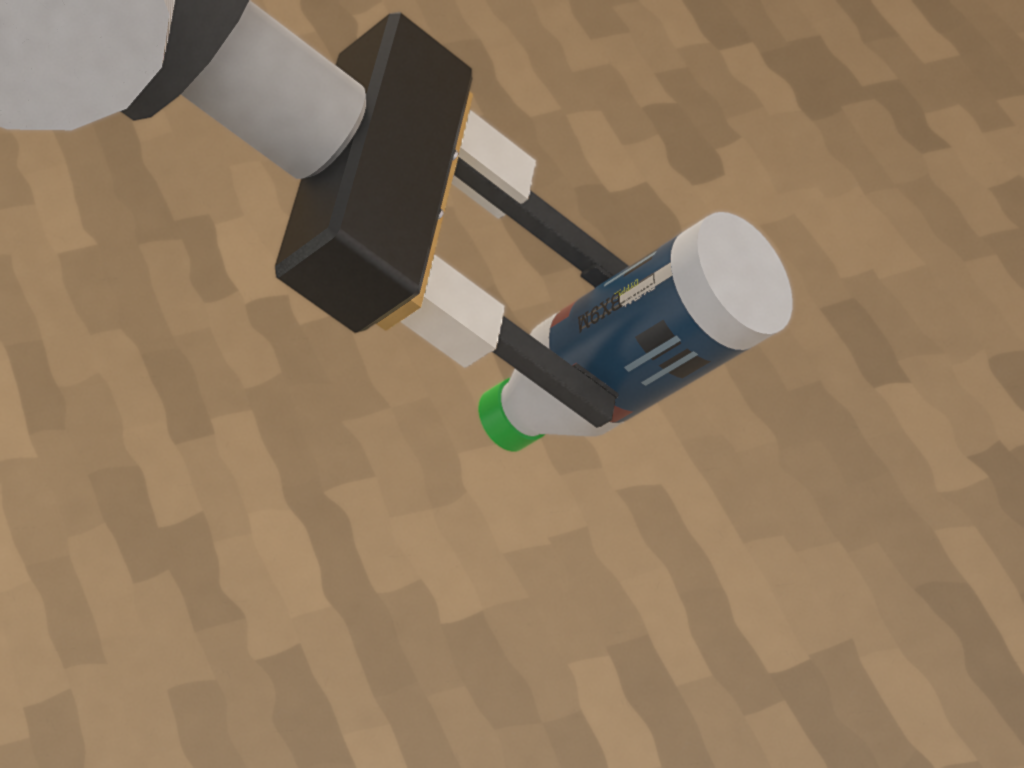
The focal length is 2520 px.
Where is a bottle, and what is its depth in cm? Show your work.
Pixel: (652, 329)
Edge pixels: (597, 286), (663, 398)
Span in pixels = √((663 - 597)² + (398 - 286)²) = 130 px
Real span ≈ 5.3 cm
Depth = focal length · real span / span in pixels = 2520 · 5.3 / 130 = 102.7 cm
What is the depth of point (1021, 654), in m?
2.44
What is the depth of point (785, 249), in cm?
287.3
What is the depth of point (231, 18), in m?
0.92
